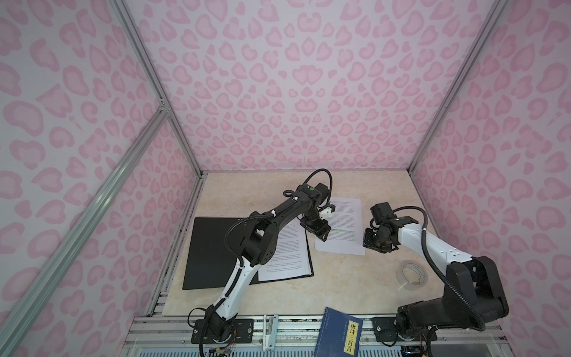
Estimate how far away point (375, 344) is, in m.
0.726
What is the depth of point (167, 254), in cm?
97.2
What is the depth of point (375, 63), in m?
0.860
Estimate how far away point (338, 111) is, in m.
1.000
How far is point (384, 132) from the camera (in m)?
1.087
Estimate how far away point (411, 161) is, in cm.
122.3
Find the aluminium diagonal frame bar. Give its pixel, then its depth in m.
(67, 247), 0.519 m
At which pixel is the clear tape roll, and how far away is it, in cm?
(407, 278), 82.2 cm
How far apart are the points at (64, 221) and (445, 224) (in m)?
1.356
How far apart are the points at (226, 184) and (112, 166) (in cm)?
53.7
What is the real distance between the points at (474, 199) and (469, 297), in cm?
58.8
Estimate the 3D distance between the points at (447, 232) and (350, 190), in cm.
47.1
